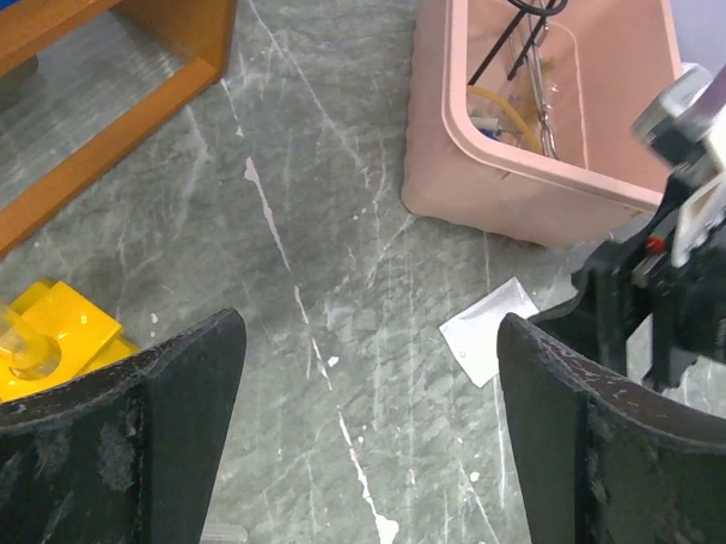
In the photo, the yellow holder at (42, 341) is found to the left of the gripper.
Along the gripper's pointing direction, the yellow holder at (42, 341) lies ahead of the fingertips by 38 mm.
